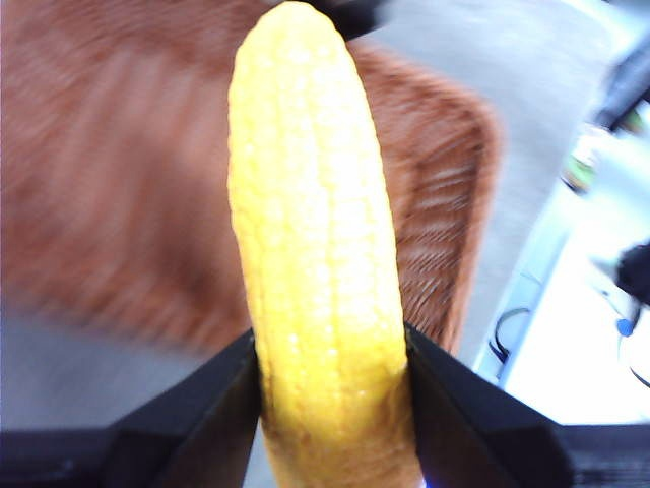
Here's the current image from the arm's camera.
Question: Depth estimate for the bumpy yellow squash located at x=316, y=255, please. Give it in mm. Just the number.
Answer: 97

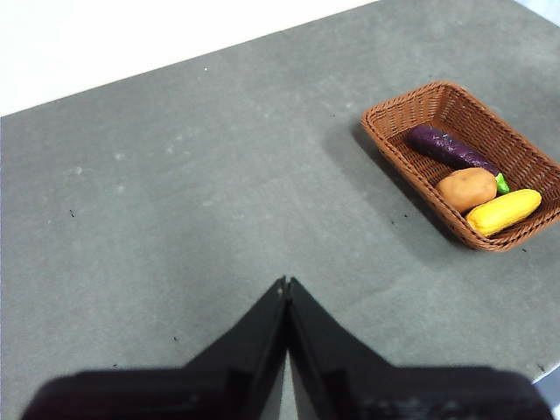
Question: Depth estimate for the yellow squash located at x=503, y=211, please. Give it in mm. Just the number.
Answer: 525

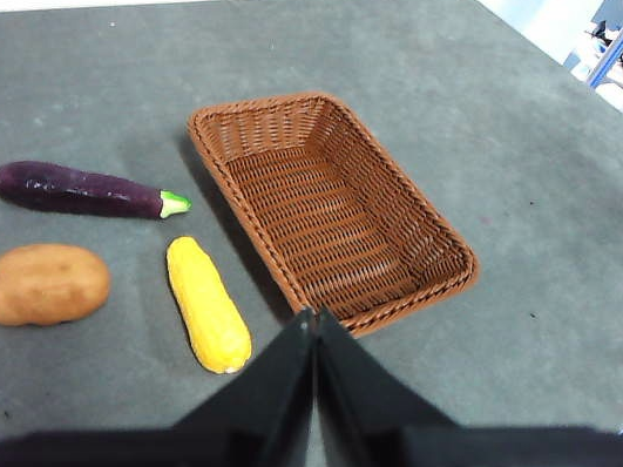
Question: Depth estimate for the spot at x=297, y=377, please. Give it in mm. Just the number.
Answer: 101

